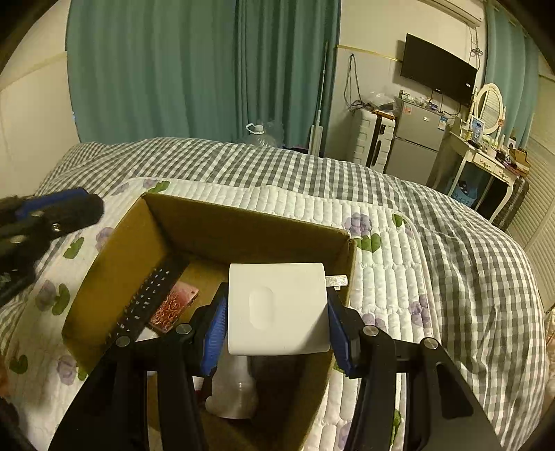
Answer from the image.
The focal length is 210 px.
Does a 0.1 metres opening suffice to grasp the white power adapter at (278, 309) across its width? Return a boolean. true
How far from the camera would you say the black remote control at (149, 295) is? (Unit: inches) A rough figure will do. about 8 inches
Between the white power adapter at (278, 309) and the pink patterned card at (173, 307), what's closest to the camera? the white power adapter
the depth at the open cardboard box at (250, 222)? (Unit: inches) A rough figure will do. about 7 inches
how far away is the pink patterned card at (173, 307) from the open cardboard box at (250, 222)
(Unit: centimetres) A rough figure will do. about 13 centimetres
